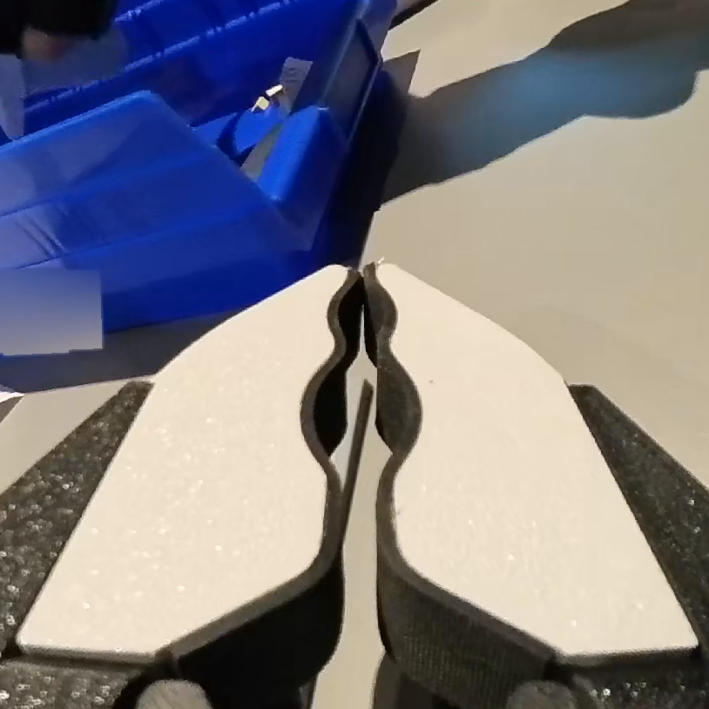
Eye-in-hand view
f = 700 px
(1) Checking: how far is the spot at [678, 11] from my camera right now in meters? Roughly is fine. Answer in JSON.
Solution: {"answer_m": 0.30}
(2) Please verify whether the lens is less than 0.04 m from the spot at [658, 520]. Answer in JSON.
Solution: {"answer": false}
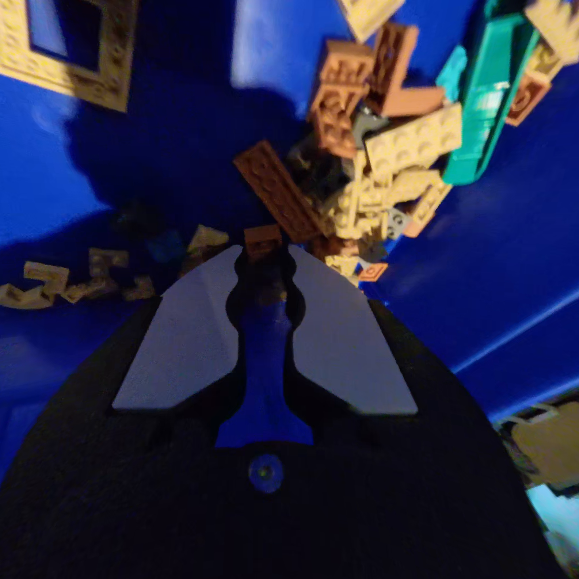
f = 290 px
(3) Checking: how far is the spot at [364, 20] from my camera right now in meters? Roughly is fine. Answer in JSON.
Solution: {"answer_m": 0.09}
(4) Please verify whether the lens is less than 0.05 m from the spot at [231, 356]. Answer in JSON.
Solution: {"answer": false}
